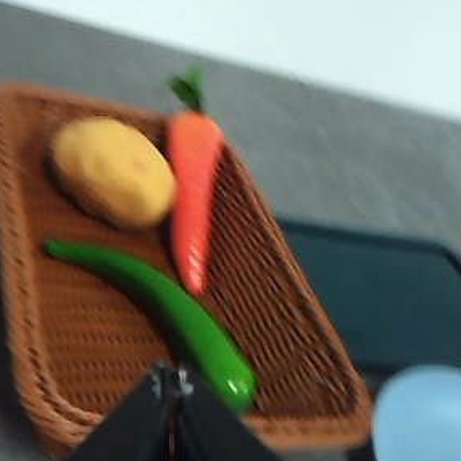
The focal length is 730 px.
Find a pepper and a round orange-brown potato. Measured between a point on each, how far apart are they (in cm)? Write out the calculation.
Pepper: at (160, 307), depth ≈ 42.9 cm
Round orange-brown potato: at (113, 170), depth ≈ 46.6 cm
Offset in the image plane ≈ 9.0 cm
Depth offset = 46.6 − 42.9 = 3.7 cm
Total distance = √(offset in the image plane² + depth offset²) = √(9.0² + 3.7²) = 9.7 cm
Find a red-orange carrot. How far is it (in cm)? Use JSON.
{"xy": [192, 192], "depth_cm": 49.8}
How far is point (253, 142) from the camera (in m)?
0.71
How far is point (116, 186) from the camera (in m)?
0.47
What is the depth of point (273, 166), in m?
0.69
